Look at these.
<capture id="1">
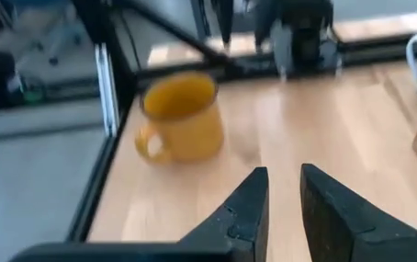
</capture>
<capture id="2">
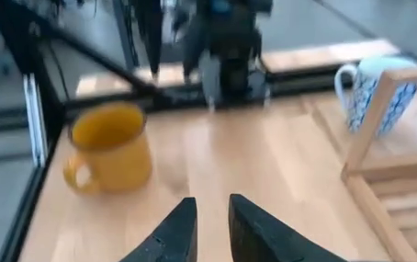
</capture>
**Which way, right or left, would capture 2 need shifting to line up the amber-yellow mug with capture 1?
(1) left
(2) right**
2

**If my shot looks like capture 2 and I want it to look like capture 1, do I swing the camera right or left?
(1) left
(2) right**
1

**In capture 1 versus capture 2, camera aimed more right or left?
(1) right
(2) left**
2

